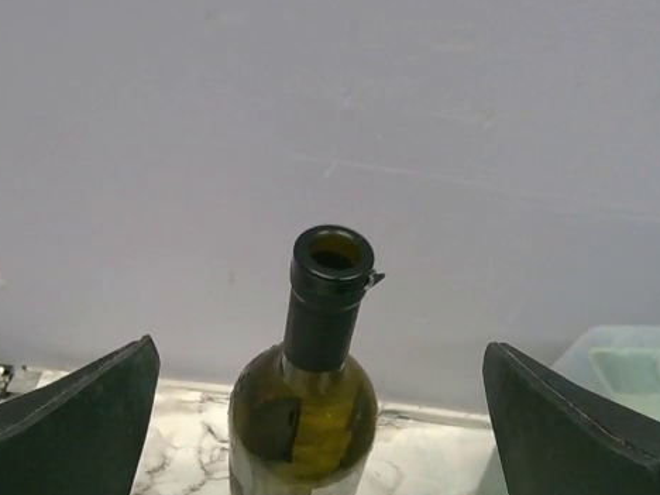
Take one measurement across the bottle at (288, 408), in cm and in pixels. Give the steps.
True size ~ 7.0 cm
Endpoints: (230, 406), (377, 412)
Size in pixels = sqrt((377 - 230)**2 + (412 - 406)**2) = 147 px
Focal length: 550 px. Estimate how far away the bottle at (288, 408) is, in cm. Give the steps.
Distance from the camera = focal length * true size / size in pixels = 550 * 7.0 / 147 = 26.2 cm
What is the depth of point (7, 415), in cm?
9.3
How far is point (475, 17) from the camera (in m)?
0.268
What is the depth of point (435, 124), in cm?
31.0
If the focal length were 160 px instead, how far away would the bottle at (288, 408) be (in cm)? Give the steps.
Distance from the camera = focal length * true size / size in pixels = 160 * 7.0 / 147 = 7.6 cm
